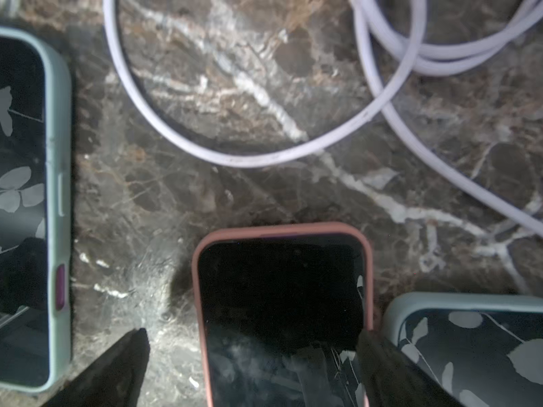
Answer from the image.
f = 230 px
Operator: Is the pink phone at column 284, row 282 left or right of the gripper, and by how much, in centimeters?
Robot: 1.4 centimeters right
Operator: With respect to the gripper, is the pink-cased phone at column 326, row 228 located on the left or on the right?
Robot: right
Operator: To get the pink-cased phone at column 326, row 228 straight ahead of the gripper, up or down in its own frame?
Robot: up
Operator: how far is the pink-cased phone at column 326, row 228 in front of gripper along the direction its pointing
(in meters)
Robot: 0.019 meters
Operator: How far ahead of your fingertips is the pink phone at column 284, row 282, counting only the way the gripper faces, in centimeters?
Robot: 1.2 centimeters
